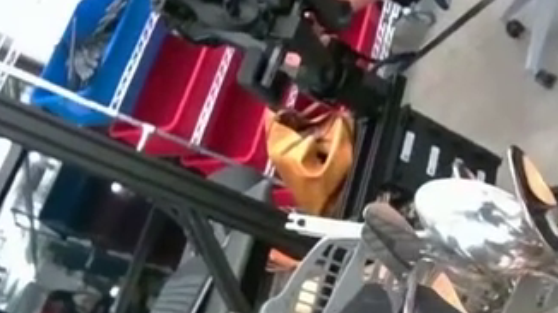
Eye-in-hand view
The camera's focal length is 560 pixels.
Prompt: Please compare the surface at (452, 118) and the surface at (545, 137) and say which is nearer to the camera. Reply in plain English.
Response: Measured from the camera, the closer of the surface at (452, 118) and the surface at (545, 137) is the surface at (545, 137).

Prompt: how far past the surface at (16, 112) is the surface at (190, 65), depth-wise
Reply in plain English.
Response: The depth gap between the surface at (16, 112) and the farther surface at (190, 65) is 174 centimetres.

Prompt: I need to know which is nearer the camera, the surface at (534, 134) or the surface at (259, 118). Reply in plain English.
Response: The nearer to the camera, of the surface at (534, 134) and the surface at (259, 118), is the surface at (534, 134).

Prompt: Depth estimate for the surface at (440, 108), please. Reply in plain English.
Response: Along the camera's viewing axis, the surface at (440, 108) is 238 centimetres out.

Prompt: In the actual world, the surface at (452, 118) is how far from the surface at (190, 65)? Reply in plain English.
Response: The distance separating the surface at (452, 118) and the surface at (190, 65) is roughly 109 centimetres.

Prompt: So how far is the surface at (440, 108) from the surface at (16, 112)? Reply in plain English.
Response: The segment joining the surface at (440, 108) and the surface at (16, 112) has a length of 203 centimetres.

Prompt: Measure how far the surface at (545, 137) and the surface at (534, 134) are from each other. Reply in plain English.
Response: The straight-line distance between the surface at (545, 137) and the surface at (534, 134) is 5 centimetres.

